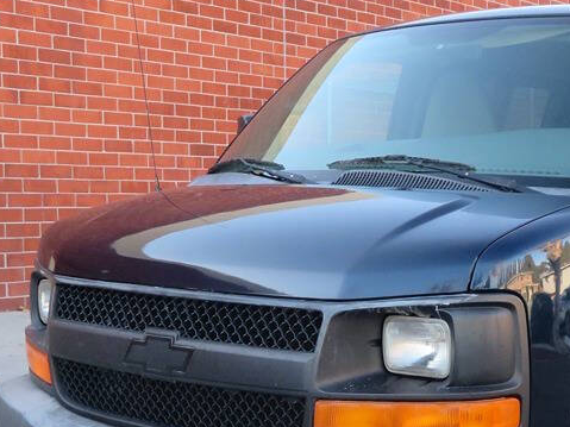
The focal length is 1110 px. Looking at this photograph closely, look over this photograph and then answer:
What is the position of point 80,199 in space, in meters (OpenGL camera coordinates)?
(-1.77, 0.11, -10.21)

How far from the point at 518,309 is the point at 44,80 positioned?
7788mm

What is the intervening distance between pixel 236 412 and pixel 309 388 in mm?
288

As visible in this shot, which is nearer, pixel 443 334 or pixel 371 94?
pixel 443 334

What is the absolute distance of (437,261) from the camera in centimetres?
271

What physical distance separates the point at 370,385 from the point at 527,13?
1.97 m

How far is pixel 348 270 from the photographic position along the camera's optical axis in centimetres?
273

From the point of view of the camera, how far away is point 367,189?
11.2 feet

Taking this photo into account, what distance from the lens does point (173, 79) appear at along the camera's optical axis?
1096 cm

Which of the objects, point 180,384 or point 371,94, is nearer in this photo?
point 180,384

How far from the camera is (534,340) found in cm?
273

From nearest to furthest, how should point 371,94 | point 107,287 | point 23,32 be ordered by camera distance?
point 107,287, point 371,94, point 23,32

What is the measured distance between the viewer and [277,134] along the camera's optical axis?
441 cm

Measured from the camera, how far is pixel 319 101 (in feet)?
14.5

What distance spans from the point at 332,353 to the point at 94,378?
0.96m

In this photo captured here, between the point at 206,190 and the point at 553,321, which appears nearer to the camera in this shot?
the point at 553,321

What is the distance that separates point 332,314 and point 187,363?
0.47m

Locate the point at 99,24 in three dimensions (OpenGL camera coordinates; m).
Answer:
(-1.59, 1.64, -10.32)

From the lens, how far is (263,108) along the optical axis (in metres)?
4.87

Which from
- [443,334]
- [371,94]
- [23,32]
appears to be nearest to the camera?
[443,334]

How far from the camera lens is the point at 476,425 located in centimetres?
265

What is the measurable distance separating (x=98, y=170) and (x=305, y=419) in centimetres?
786

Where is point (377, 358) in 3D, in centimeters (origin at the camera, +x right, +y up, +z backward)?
(23, -36, -270)
